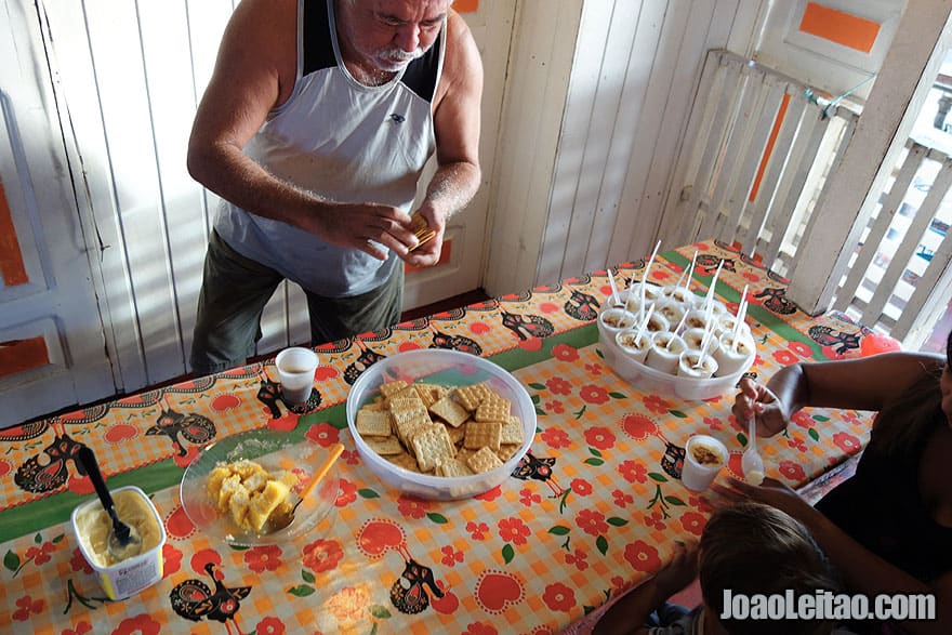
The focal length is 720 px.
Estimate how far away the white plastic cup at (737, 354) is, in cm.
164.6
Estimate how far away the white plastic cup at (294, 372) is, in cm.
146.9
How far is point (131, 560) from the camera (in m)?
1.106
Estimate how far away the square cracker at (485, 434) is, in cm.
140.8
